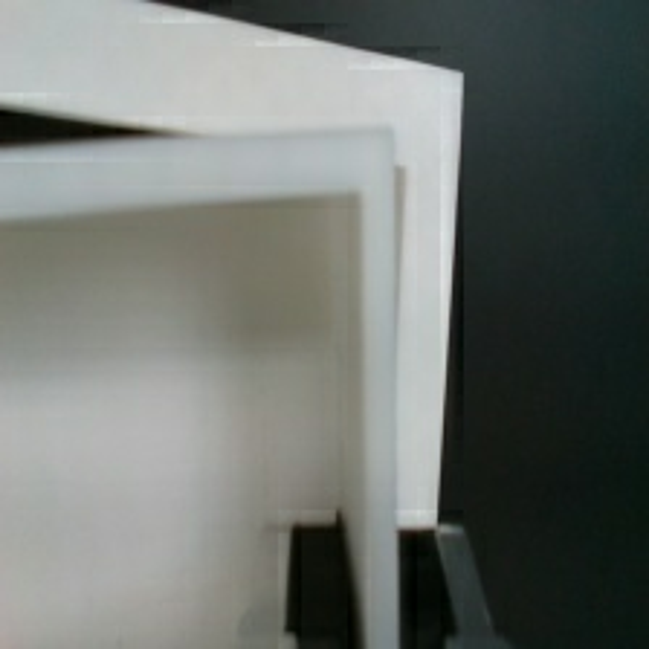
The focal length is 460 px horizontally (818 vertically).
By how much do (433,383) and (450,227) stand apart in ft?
0.110

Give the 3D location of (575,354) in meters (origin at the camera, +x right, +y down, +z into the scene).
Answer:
(0.118, 0.010, 0.221)

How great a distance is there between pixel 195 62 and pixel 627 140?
19.7 centimetres

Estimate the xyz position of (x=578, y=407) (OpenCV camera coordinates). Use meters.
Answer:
(0.121, 0.024, 0.224)

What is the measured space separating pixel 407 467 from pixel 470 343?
5.4 cm

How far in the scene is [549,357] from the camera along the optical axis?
0.217 metres

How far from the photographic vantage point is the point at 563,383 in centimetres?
22.0

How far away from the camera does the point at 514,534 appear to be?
221 mm

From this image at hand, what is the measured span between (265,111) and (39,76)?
0.065 meters

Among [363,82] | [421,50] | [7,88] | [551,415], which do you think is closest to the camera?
[7,88]

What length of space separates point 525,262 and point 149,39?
164 millimetres

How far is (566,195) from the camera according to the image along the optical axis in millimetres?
212

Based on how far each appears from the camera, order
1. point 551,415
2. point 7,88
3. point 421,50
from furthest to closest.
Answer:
1. point 551,415
2. point 421,50
3. point 7,88

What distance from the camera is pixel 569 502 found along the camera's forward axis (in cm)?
22.7

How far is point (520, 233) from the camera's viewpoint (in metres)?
0.208

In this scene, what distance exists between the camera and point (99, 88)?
5.35 inches

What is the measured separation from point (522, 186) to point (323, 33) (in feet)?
0.321

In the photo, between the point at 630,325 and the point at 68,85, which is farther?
the point at 630,325

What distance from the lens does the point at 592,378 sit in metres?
0.224

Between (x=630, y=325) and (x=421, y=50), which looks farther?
(x=630, y=325)

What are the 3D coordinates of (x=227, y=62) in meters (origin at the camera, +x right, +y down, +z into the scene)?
(-0.032, -0.046, 0.145)

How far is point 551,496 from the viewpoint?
0.225 meters

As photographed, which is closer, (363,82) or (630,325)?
(363,82)
